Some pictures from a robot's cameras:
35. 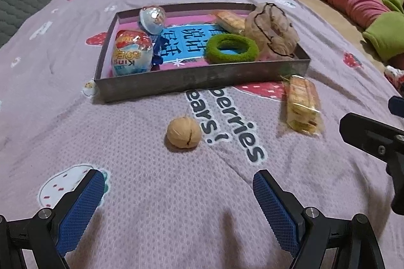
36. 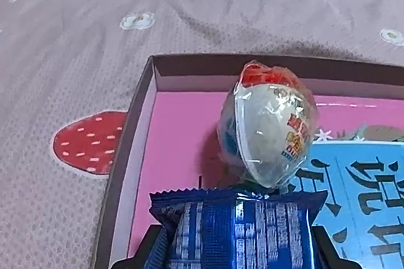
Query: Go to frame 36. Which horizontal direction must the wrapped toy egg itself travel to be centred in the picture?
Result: left
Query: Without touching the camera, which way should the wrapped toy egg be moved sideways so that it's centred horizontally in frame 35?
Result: right
